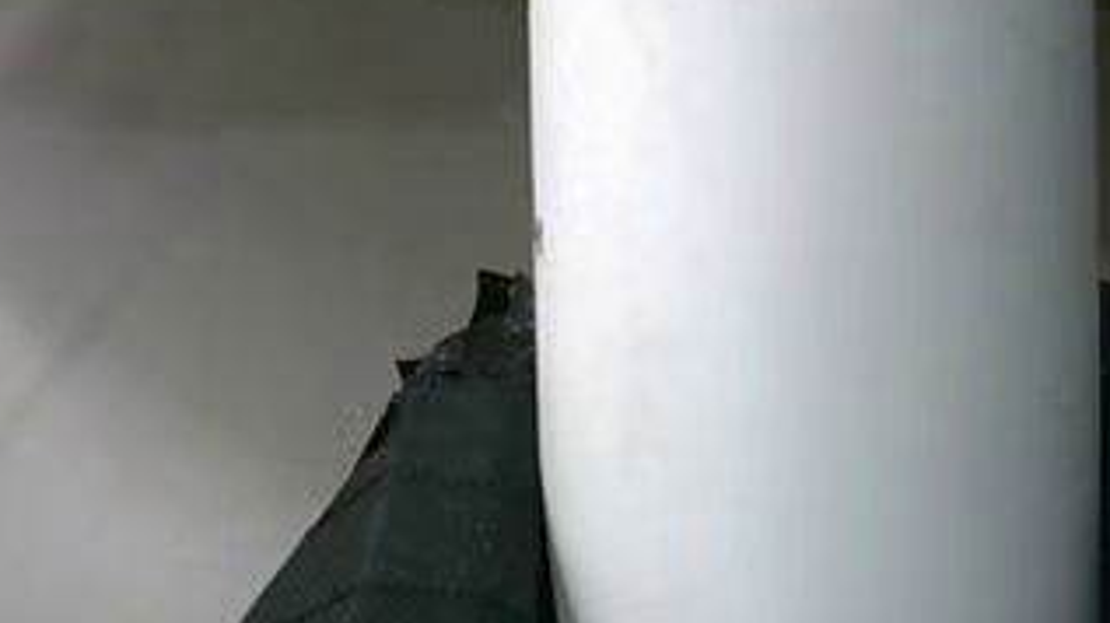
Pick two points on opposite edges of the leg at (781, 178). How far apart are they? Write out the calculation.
Physical span: about 2.9 cm
Edges: (534, 182), (1094, 174)
Span in the image = sqrt((1094 - 534)^2 + (182 - 174)^2) = 560 px
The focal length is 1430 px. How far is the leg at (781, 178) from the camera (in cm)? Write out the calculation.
Depth = focal length * physical span / span in the image = 1430 * 2.9 / 560 = 7.4 cm
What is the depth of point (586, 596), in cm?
7.1
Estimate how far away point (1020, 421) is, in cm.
7.0
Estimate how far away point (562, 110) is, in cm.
7.4
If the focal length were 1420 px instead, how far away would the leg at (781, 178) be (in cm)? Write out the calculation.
Depth = focal length * physical span / span in the image = 1420 * 2.9 / 560 = 7.4 cm
